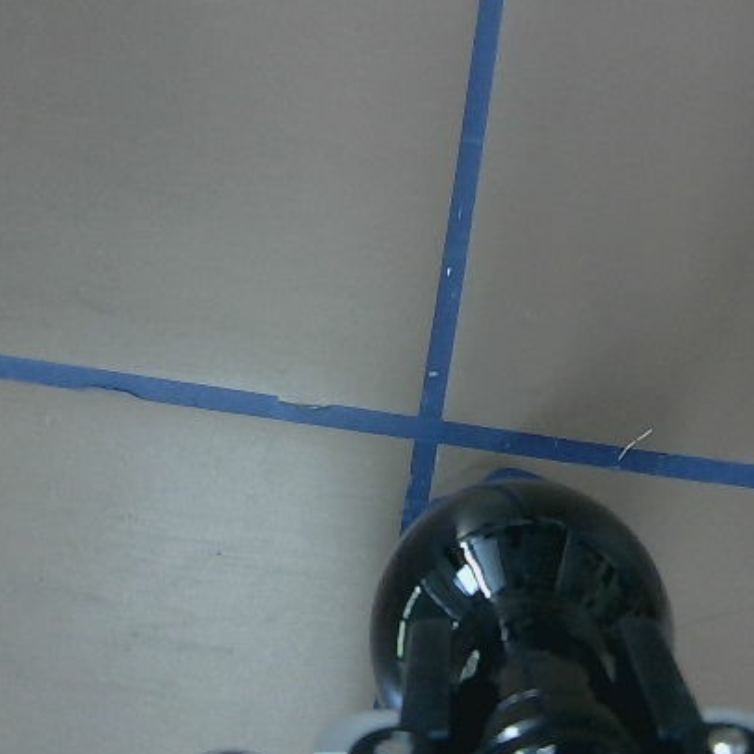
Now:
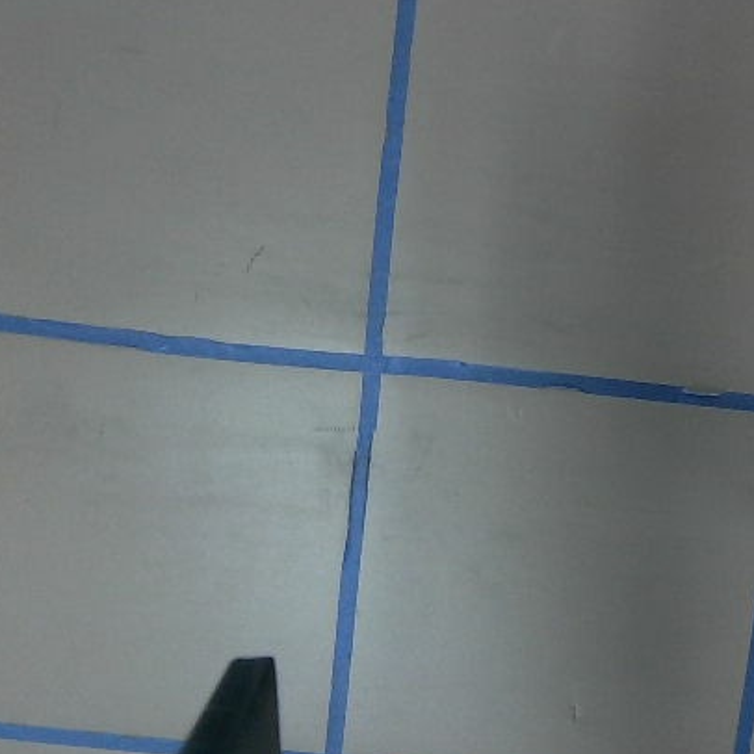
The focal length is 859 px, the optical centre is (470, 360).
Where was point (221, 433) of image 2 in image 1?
out of view
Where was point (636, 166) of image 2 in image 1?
[212, 98]
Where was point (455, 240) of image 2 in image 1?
out of view
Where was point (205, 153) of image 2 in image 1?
out of view
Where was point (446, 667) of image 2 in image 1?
out of view
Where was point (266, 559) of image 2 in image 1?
out of view
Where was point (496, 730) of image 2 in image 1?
out of view
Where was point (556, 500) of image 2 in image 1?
[98, 544]
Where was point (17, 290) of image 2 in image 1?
out of view
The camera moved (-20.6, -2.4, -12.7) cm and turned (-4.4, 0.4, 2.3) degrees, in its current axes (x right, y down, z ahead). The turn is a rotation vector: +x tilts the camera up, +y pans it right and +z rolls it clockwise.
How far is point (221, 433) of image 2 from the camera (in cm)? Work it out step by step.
Match in image 1: out of view, so can't triangulate
Depth by eye ≈ 48.4 cm
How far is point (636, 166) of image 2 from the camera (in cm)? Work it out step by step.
Match in image 1: (212, 98)
Lens distortion: small
With the camera's turn undone = (212, 98) rotated by (4.4, -0.4, -2.3) degrees = (187, 35)
Shift in x = 187 - 636 = -449 px
Pixels from centre = 187 - 470 = -283 px
Depth = (focal length · move right - pixels from centre · move ahead) / shift = (859 · (-20.6) - (-283) · (-12.7)) / (-449) = (-17695.4 - 3594.1) / (-449) = -21289.5 / (-449) = 47.4 cm
